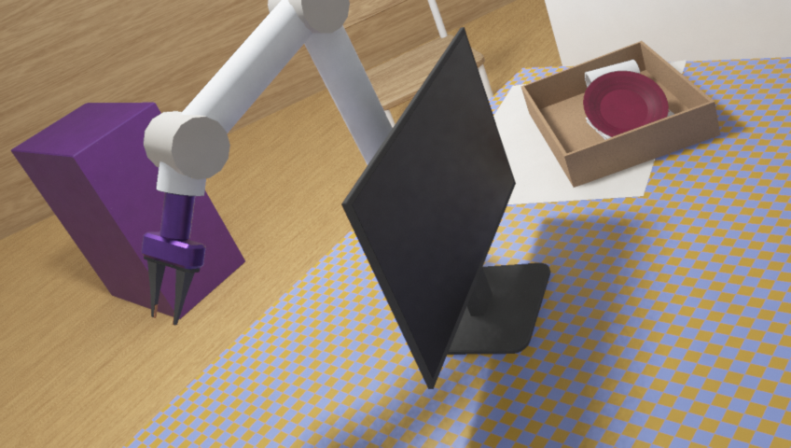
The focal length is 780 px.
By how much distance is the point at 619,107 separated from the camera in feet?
5.384

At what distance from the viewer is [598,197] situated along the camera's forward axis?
1495mm

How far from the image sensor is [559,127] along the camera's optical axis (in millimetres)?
1779

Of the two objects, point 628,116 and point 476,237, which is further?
point 628,116

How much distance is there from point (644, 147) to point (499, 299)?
1.495 ft

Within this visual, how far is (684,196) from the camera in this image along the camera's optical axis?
4.597 ft

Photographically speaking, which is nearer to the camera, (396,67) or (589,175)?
(589,175)

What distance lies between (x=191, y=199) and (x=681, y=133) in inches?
37.17

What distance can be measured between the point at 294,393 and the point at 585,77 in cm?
101.0

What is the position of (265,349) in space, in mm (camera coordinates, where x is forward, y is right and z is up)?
(1479, -248, -239)

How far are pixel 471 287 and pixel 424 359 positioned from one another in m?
0.204

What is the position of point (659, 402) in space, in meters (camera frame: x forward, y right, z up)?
(1.045, 0.356, -0.240)

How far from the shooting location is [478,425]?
3.700 ft

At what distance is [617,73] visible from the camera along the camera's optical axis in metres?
1.661

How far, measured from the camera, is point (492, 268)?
4.640ft

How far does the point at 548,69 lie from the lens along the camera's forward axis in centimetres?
207.5

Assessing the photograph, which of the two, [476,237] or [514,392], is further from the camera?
[476,237]
